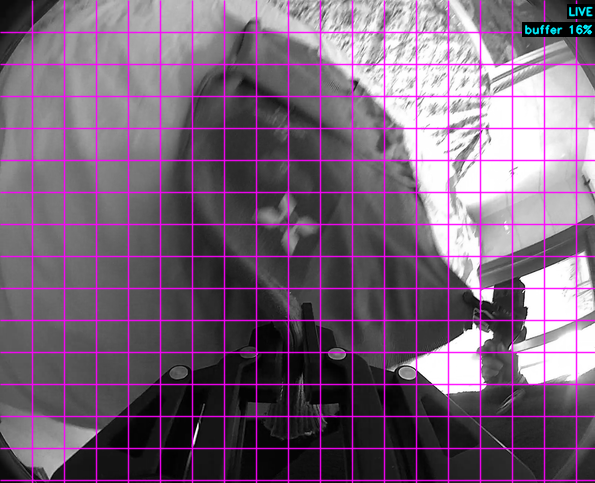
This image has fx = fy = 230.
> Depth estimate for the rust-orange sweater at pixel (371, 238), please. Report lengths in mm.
286 mm.
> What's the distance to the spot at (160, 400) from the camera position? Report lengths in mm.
50 mm.
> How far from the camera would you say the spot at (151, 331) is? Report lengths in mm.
119 mm.
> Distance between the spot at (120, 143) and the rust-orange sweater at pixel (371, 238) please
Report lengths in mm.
293 mm.
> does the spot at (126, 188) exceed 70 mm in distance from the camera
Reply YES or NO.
YES.
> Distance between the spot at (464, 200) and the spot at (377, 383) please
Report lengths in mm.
1834 mm.
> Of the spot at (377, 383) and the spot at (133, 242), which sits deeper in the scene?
The spot at (133, 242).
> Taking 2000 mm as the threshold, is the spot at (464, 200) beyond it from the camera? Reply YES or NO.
NO.
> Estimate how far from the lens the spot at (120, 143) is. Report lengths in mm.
128 mm.
